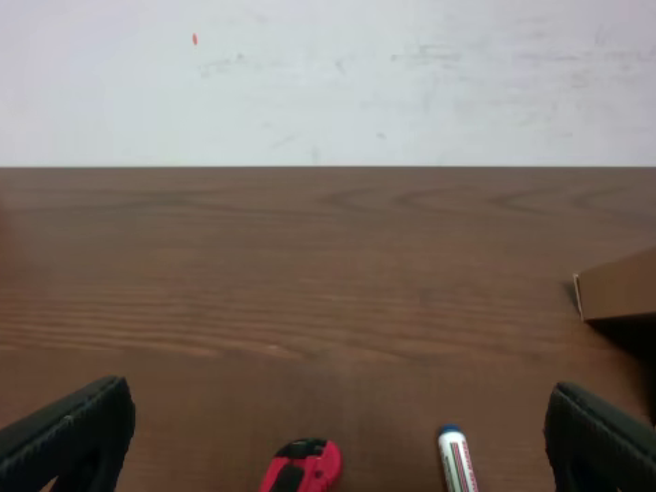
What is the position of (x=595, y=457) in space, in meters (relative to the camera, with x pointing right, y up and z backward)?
(0.048, -0.038, -0.078)

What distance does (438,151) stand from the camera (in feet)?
1.885

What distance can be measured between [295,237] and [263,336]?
0.475 feet

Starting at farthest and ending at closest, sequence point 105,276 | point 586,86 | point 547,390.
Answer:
1. point 586,86
2. point 105,276
3. point 547,390

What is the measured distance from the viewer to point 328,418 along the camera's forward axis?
0.280 meters

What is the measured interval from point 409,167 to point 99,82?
41.3 cm

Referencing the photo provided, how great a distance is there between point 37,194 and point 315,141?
361mm

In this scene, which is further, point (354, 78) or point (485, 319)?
point (354, 78)

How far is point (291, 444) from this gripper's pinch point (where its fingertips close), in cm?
18.1

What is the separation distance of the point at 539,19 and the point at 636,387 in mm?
398

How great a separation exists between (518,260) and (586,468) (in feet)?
1.183

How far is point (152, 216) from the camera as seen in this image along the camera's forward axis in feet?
1.676

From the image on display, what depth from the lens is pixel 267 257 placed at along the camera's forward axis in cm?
43.3

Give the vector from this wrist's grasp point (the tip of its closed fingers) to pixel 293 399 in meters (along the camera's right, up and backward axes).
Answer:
(-0.024, -0.068, -0.198)

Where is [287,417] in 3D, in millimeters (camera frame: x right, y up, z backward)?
(-26, -109, -282)

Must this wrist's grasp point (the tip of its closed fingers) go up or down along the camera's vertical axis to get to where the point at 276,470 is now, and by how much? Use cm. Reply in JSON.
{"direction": "down", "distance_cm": 8.9}

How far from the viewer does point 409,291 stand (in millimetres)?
382

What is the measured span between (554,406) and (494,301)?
0.290 meters

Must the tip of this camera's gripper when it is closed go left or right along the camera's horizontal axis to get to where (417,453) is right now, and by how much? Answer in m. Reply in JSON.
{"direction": "right", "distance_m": 0.052}

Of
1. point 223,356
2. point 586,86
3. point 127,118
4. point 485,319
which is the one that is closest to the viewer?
point 223,356

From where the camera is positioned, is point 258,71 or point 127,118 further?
point 127,118

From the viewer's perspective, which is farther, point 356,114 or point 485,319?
point 356,114

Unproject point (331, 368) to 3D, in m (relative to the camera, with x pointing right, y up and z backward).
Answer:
(0.003, -0.087, -0.314)

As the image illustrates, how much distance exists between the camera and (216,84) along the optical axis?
0.552 m

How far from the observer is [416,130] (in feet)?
1.845

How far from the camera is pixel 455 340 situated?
1.089 ft

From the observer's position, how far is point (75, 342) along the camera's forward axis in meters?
0.344
